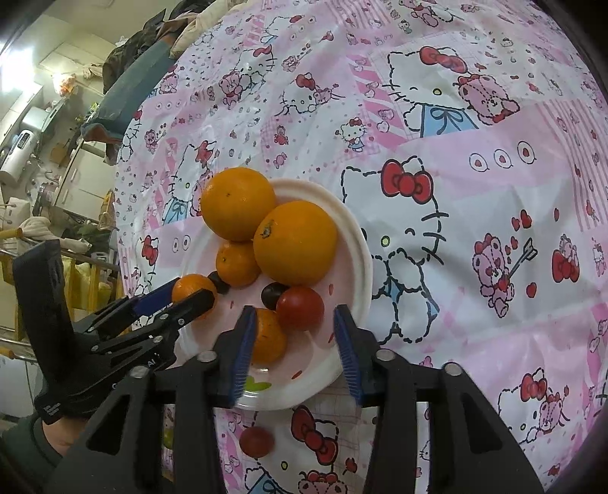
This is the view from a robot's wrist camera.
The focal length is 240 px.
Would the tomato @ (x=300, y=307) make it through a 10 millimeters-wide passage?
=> no
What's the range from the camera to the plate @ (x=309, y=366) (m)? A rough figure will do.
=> 0.15 meters
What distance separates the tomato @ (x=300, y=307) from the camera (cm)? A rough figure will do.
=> 15 centimeters
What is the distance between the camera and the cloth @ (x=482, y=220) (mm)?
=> 111 millimeters
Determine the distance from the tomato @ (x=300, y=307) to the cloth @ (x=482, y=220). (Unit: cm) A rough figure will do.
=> 13 centimeters
